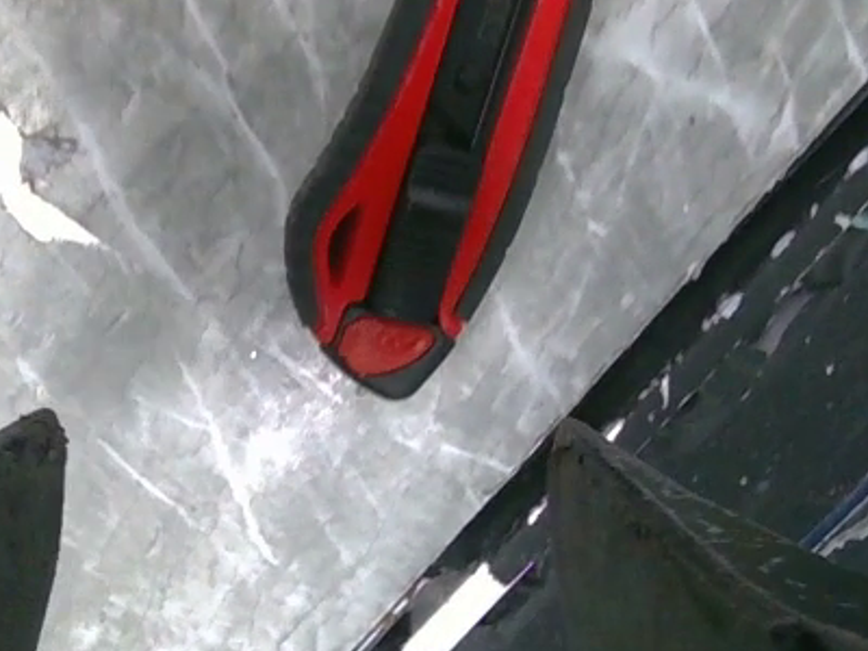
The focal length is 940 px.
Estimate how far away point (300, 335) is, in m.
0.195
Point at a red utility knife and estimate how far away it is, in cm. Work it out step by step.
Location: (406, 207)
Edges: (378, 42), (556, 111)
Size in the image = sqrt((556 - 378)**2 + (111 - 42)**2) = 191 px
Actual size ~ 3.5 cm
Depth = focal length * actual size / size in the image = 940 * 3.5 / 191 = 17.2 cm
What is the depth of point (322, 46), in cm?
17.5
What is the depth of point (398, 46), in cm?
16.1
